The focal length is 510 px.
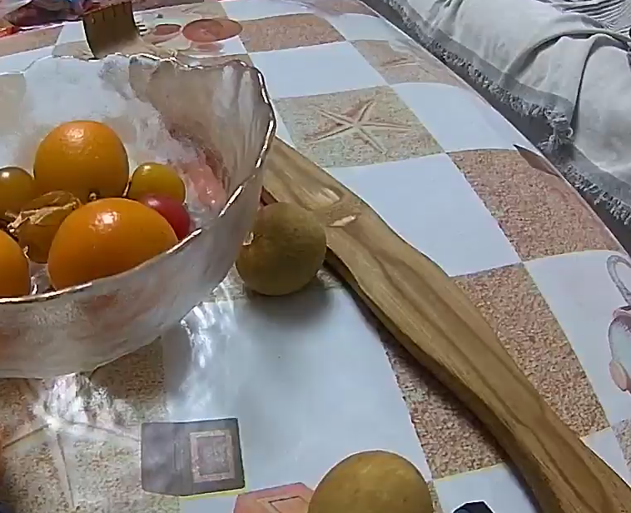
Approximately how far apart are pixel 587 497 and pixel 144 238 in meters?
0.13

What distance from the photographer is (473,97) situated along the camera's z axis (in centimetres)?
27.0

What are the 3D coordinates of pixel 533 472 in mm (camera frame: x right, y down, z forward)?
(57, 51, 113)

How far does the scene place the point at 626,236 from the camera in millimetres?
734

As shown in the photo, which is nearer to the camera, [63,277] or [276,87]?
[63,277]

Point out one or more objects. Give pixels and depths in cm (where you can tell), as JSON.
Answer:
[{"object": "long wooden board", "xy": [459, 356], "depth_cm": 13.2}, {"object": "sofa", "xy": [530, 52], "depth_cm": 89.3}, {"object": "glass bowl", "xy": [92, 322]}]

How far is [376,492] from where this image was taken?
9.1cm

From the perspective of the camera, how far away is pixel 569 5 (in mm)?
1167

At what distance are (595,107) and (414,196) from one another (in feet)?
2.45

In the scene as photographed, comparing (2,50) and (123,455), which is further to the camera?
(2,50)

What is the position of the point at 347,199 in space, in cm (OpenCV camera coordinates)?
(1.1, -2.0, 17.7)

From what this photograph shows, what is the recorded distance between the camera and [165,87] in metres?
0.17

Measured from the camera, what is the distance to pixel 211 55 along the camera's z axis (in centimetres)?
29.6

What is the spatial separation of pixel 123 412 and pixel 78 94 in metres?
0.12

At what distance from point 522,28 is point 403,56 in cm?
81.7

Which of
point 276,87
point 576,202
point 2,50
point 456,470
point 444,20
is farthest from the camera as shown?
point 444,20

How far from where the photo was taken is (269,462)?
0.12 m

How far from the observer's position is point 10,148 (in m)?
0.16
